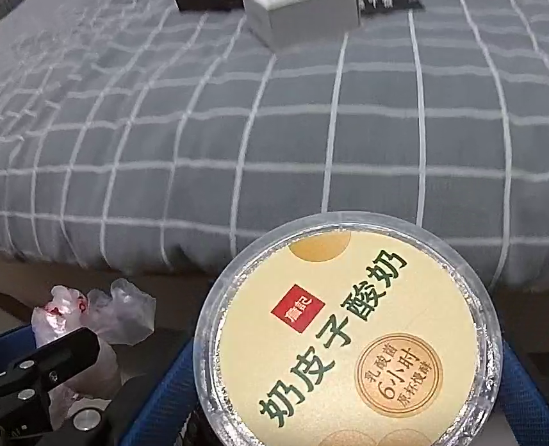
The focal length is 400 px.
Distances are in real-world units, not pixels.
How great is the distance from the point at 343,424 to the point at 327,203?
0.435 ft

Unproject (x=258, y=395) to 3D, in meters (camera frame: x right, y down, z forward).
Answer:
(-0.006, 0.045, 0.097)

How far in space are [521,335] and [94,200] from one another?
1.215 ft

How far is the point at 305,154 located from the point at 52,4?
73.6cm

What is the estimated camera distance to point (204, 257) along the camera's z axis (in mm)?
231

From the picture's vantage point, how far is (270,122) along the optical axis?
0.226 meters

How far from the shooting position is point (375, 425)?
0.285 ft

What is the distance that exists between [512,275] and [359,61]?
16.2cm

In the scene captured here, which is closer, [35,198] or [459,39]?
[459,39]

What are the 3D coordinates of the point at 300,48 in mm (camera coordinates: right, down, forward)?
(15, -126, 267)

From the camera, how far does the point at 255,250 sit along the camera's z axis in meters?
0.122

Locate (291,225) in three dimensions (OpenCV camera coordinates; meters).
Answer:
(0.005, 0.001, 0.125)

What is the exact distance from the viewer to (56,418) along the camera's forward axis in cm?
18.5

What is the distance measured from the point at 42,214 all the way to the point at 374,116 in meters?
0.258

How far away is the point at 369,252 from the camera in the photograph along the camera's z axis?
11.5cm

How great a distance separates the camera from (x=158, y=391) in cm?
8.9

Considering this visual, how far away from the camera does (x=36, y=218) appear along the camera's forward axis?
0.930 ft

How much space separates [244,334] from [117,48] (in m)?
0.352

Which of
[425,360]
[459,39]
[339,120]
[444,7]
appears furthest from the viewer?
[444,7]

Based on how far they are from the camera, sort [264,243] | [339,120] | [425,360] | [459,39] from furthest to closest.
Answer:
[459,39], [339,120], [264,243], [425,360]

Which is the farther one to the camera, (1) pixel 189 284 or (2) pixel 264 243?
(1) pixel 189 284

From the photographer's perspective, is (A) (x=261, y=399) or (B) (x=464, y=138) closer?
(A) (x=261, y=399)

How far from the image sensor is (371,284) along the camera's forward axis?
10.9 centimetres
